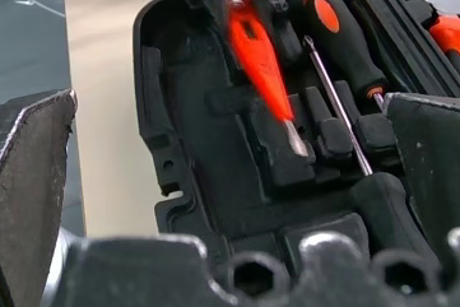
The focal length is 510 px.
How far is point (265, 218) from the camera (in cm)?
22.9
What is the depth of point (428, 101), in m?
0.086
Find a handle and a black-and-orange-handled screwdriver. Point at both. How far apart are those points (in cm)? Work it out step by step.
Handle: pixel (451, 33), depth ~ 27.0 cm
Black-and-orange-handled screwdriver: pixel (335, 29), depth ~ 28.2 cm
Gap in the image plane ~ 5.9 cm
Depth gap = 28.2 - 27.0 = 1.2 cm
Total distance = sqrt(gap in the image plane**2 + depth gap**2) = sqrt(5.9**2 + 1.2**2) = 6.0 cm
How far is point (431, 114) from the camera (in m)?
0.085
